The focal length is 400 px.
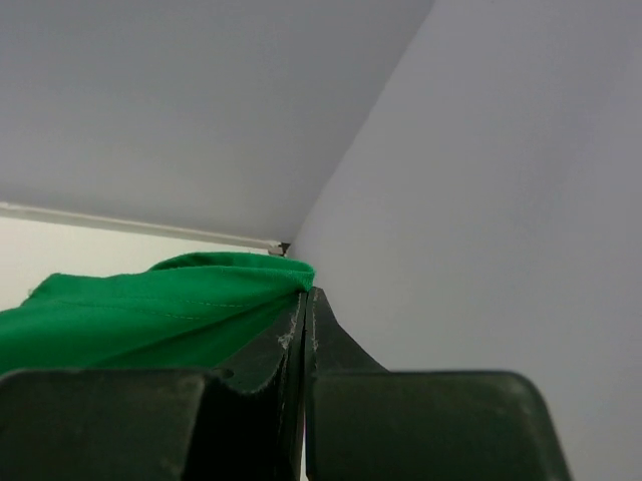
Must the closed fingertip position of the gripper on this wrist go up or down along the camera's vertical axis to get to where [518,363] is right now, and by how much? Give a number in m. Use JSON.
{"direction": "down", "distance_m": 0.117}

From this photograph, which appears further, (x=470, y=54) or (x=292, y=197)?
(x=292, y=197)

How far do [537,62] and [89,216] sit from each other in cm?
78.2

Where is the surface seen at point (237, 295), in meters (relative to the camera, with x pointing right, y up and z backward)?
(-0.033, -0.020, -0.153)

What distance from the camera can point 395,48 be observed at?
655mm

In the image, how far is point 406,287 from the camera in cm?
61.1

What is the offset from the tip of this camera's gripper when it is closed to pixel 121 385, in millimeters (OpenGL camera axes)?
(-12, 7, 116)

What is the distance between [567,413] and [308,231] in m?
0.610

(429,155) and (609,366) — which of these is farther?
(429,155)

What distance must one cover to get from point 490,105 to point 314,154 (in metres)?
0.356

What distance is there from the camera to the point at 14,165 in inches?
25.83

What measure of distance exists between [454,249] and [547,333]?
0.159 metres

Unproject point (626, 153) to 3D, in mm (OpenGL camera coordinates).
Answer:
(293, 87, -378)

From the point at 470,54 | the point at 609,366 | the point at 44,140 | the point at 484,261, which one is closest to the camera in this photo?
the point at 609,366

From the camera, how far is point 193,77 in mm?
614

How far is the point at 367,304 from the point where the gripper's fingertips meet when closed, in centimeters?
55.1

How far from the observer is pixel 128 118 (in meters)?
0.640

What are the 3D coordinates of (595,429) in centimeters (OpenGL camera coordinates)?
(26.0, -17.8, -37.4)

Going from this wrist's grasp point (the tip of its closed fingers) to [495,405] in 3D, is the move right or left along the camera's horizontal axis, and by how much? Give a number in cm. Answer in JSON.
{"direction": "right", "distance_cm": 1.9}

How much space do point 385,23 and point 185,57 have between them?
314 mm

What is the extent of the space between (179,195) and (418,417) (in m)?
0.812

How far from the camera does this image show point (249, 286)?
0.155 metres

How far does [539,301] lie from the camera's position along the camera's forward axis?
1.421 ft

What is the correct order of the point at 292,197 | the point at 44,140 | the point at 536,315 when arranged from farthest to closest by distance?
the point at 292,197 > the point at 44,140 > the point at 536,315

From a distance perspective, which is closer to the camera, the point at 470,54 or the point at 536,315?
the point at 536,315

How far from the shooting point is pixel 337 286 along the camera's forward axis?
774 millimetres

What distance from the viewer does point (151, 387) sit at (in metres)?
0.033
